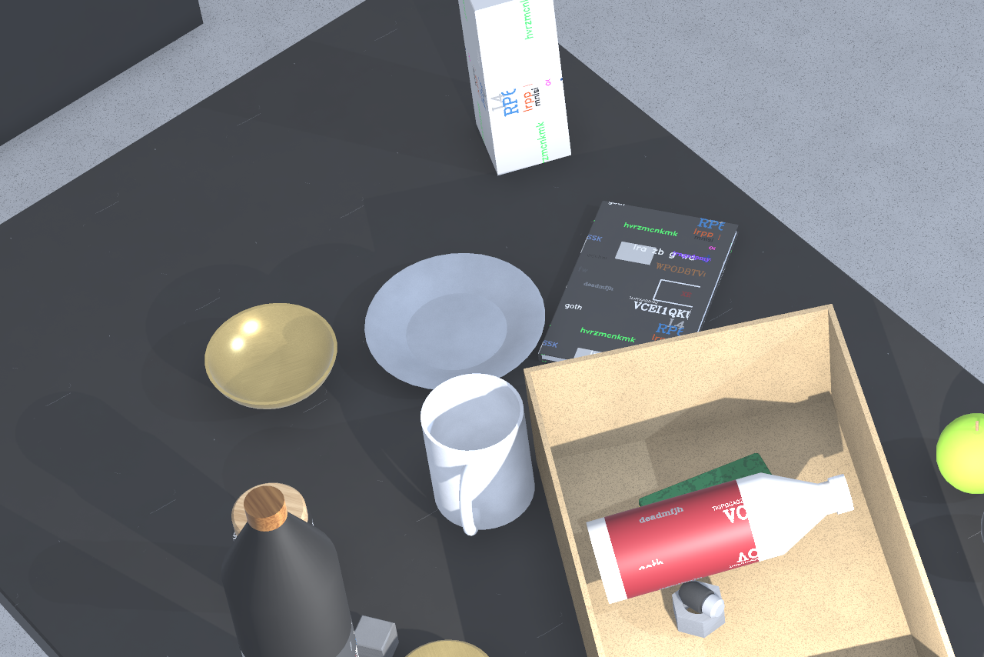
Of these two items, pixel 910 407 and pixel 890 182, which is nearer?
pixel 910 407

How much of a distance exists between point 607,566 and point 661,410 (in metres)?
0.21

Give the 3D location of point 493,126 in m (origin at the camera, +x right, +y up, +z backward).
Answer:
(0.001, 0.181, -3.105)

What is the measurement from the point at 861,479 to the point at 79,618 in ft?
2.15

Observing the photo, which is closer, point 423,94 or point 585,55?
point 423,94

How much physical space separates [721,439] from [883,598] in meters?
0.21

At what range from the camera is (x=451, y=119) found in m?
3.21

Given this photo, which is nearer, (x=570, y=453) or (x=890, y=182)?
(x=570, y=453)

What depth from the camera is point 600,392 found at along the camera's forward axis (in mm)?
2873

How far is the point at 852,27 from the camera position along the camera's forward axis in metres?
4.58

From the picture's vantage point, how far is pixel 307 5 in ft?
15.45

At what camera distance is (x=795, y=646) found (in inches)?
109.22

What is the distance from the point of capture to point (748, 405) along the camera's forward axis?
292.1cm

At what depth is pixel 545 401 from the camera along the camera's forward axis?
286.8 centimetres

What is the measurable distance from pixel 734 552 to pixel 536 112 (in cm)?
54.3

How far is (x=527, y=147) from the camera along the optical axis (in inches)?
123.48

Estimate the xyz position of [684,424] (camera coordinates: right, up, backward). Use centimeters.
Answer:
(16.2, -8.1, -292.4)
